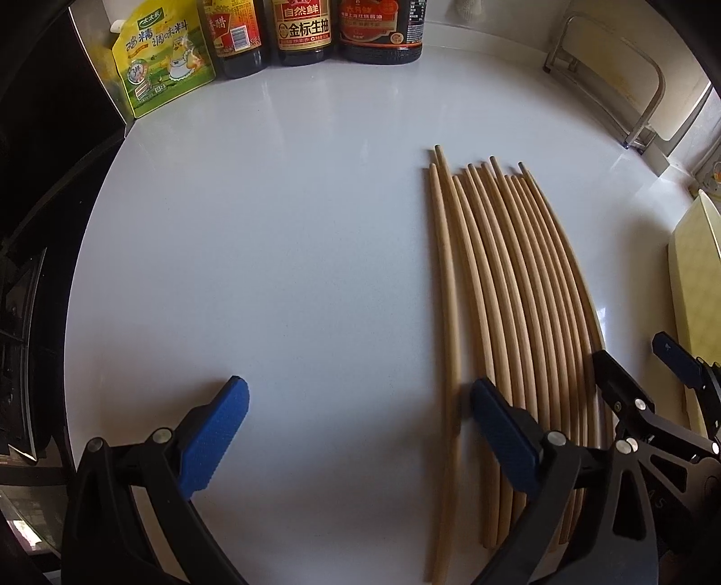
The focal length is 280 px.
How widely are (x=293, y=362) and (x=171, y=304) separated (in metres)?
0.078

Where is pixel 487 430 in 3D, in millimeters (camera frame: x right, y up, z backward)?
(49, -50, -90)

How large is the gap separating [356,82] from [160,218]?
20.9cm

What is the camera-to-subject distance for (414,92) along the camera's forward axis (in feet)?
0.642

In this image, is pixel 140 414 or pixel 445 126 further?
pixel 445 126

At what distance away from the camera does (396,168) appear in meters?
0.157

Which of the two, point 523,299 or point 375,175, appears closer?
point 523,299

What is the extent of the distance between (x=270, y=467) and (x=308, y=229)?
11.8 cm

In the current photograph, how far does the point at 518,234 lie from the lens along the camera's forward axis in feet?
0.459

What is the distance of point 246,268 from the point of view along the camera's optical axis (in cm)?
13.3

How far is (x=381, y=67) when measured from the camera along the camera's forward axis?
21.7 cm

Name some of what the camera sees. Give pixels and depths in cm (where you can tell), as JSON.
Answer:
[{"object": "yellow seasoning pouch", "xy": [157, 59]}, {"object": "edge chopstick", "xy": [451, 341], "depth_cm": 12.0}, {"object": "white counter", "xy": [270, 269], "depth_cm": 13.3}]

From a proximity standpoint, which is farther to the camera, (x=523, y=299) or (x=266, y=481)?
(x=523, y=299)

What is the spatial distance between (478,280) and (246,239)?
123 millimetres

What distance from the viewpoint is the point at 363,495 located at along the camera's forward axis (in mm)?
98

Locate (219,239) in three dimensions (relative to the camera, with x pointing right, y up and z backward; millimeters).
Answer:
(-80, 35, -139)

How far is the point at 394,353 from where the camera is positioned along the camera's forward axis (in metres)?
0.119

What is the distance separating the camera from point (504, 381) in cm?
11.1
